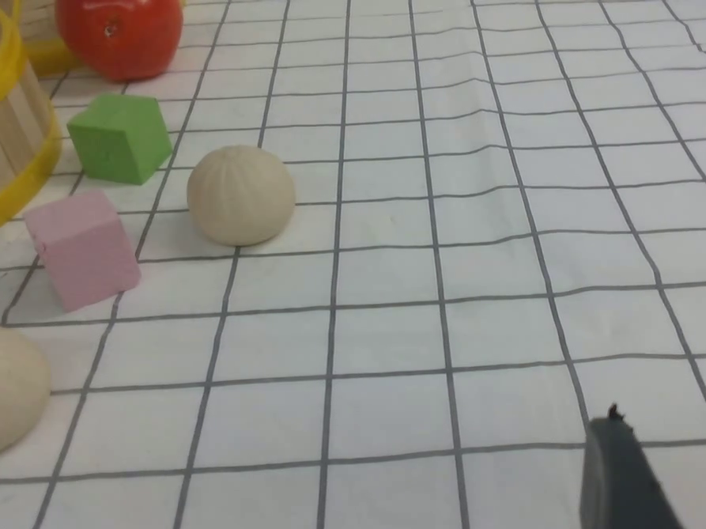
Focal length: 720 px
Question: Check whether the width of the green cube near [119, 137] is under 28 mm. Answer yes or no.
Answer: No.

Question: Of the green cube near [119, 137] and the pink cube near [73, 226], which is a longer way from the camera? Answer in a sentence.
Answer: Looking at the green cube near [119, 137] and the pink cube near [73, 226], the one further back is the green cube.

